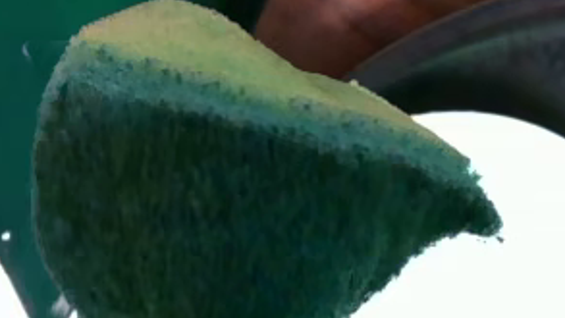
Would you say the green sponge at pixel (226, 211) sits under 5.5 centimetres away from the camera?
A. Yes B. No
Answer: B
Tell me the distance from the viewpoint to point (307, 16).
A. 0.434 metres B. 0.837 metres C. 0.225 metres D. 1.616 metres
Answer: C
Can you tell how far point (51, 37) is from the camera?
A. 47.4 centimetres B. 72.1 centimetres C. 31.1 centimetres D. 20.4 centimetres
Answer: D
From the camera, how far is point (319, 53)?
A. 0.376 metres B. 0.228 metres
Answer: B
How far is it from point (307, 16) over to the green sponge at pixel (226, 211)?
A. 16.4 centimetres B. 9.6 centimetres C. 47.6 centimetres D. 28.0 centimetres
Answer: A
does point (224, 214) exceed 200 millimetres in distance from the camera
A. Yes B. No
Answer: B
